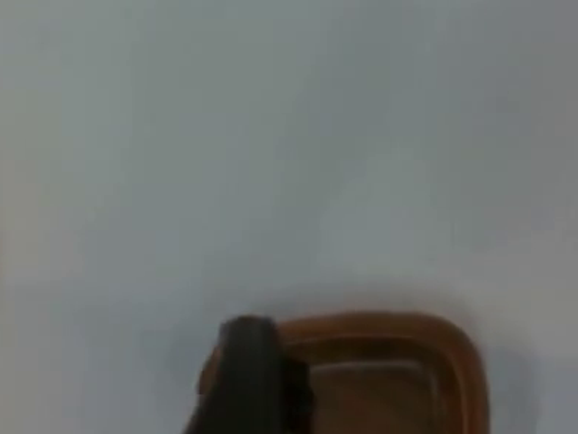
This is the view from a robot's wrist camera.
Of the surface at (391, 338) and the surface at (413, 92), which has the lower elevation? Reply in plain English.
It's the surface at (413, 92).
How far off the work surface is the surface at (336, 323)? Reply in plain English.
Its height is 1.6 cm.
